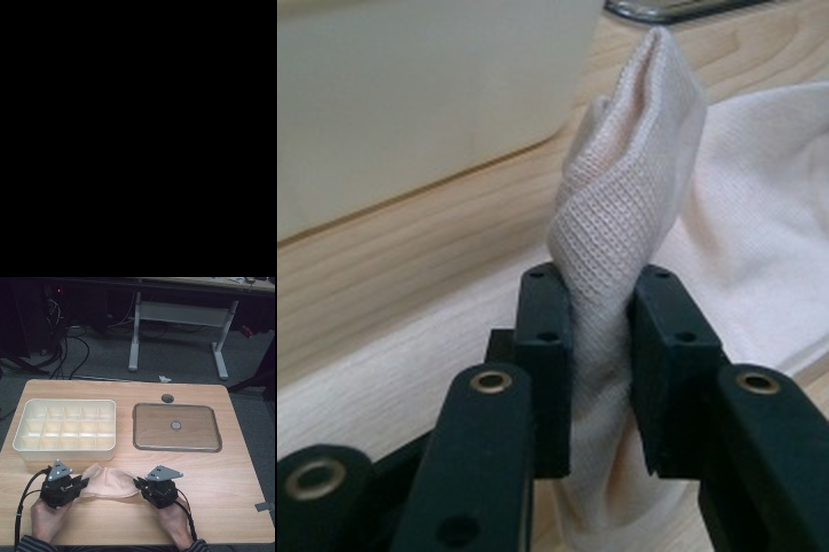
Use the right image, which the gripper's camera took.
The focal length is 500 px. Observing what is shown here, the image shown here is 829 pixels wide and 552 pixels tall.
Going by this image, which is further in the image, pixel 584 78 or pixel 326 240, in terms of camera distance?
pixel 584 78

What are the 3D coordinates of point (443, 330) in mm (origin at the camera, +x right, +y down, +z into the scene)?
(-32, 16, 146)

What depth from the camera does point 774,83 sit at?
0.803ft

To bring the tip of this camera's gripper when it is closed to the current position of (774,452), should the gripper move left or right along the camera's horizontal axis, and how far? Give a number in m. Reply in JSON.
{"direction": "right", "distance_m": 0.018}

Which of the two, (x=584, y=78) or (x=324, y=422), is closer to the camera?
(x=324, y=422)

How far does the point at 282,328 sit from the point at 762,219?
0.147 metres

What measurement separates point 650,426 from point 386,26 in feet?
0.331

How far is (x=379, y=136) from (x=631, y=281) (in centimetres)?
8.5

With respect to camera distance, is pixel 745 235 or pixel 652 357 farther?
pixel 745 235

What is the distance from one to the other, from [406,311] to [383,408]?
2.9 cm

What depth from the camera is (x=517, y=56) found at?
5.68 inches

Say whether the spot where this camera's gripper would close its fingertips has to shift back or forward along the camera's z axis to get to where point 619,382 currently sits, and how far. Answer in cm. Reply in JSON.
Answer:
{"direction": "back", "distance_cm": 1.7}

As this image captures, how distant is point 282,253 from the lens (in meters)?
0.149

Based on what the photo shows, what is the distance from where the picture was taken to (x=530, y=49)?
0.146 meters

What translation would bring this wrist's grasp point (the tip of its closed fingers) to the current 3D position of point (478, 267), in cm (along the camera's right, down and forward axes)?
(-3.2, -1.0, 4.6)

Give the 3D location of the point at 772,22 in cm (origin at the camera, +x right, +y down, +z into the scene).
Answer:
(12.2, -14.2, 27.8)

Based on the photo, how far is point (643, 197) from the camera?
9.6 cm

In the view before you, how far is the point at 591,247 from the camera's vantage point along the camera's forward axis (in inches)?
3.66

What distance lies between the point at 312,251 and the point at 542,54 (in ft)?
0.303

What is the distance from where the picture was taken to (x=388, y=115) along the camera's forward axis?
0.132m

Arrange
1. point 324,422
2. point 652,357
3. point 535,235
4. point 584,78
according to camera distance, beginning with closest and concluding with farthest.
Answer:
1. point 652,357
2. point 324,422
3. point 535,235
4. point 584,78

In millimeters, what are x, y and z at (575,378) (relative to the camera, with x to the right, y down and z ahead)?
(4, 20, 96)

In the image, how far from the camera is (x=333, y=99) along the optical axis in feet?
0.387

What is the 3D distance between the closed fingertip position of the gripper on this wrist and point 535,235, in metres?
0.062

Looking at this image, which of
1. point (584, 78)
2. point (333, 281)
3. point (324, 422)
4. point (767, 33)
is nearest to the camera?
point (324, 422)

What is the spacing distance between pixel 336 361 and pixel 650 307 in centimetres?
9.2

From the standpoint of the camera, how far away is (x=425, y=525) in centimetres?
4.8
